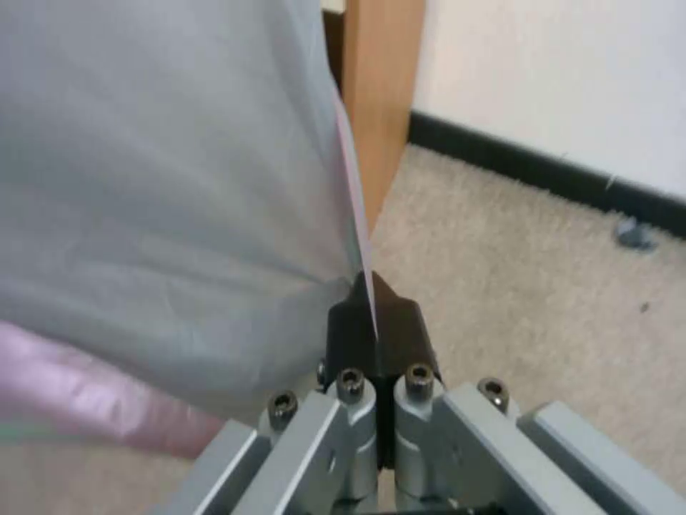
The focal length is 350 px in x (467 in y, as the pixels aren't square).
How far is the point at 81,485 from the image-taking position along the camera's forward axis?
352 mm

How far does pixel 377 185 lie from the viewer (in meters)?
0.549

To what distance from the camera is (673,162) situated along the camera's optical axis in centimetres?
56.4

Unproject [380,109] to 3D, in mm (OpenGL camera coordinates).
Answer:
(50, 151, -465)

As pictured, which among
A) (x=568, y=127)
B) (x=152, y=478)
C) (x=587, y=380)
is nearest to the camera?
(x=152, y=478)

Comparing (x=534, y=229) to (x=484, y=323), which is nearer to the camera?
(x=484, y=323)

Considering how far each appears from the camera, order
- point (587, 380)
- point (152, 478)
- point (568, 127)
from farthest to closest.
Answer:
point (568, 127)
point (587, 380)
point (152, 478)

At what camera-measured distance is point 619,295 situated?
54.5cm

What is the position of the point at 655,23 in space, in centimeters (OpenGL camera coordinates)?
(43.7, 24.8, -48.0)

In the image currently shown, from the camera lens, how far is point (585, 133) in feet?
1.937

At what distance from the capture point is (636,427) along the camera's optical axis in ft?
1.415

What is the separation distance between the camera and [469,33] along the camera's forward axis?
57.6 cm

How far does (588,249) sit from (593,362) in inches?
7.25

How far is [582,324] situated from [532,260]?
0.337ft

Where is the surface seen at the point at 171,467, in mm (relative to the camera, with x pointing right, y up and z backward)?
(-185, -167, -368)

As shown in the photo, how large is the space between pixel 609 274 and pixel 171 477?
676mm

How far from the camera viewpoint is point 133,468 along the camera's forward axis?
1.199 ft

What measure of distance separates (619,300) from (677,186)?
197 millimetres

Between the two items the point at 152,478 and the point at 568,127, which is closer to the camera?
the point at 152,478

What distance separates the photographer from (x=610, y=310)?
52.6 centimetres

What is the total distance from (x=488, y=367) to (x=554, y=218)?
302 mm

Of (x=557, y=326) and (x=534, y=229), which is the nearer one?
(x=557, y=326)

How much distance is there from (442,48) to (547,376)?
433mm
